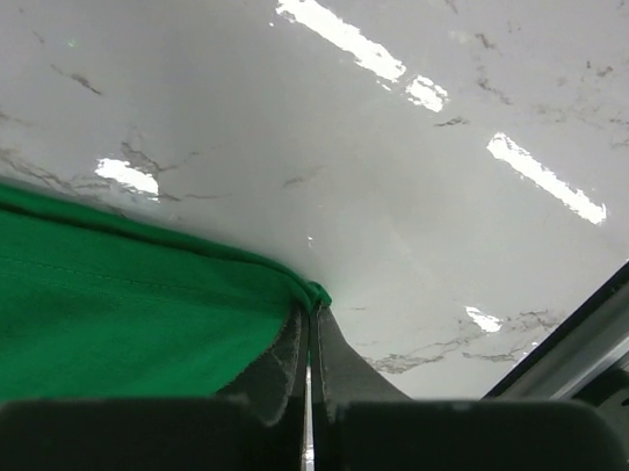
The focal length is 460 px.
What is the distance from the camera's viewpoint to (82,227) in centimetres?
12.3

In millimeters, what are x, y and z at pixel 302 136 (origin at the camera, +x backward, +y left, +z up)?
(-120, 3, 26)

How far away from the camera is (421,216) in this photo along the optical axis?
142mm

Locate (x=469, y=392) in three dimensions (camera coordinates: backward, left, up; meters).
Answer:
(-0.200, -0.069, -0.070)

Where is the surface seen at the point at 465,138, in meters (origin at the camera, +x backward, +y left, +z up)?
(-0.130, -0.043, 0.028)

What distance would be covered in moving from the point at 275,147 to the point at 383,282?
0.200 ft

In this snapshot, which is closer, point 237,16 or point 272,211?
point 237,16

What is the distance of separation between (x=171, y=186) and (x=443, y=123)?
0.076 meters

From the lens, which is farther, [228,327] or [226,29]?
[228,327]

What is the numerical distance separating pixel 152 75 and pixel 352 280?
0.276ft

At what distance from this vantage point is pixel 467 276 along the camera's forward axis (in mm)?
160

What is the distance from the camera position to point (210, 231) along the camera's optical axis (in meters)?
0.130

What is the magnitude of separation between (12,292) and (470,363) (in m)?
0.167

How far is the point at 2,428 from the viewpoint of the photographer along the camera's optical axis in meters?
0.033

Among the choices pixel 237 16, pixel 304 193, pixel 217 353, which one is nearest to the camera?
pixel 237 16

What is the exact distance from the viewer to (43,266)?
126 millimetres

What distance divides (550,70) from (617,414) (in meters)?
0.191

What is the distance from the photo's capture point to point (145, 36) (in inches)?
3.95

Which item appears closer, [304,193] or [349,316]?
[304,193]

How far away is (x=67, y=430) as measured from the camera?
3.3cm

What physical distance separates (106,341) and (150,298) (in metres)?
0.022

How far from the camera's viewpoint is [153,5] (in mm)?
98

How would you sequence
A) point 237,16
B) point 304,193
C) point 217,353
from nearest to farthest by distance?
point 237,16 < point 304,193 < point 217,353
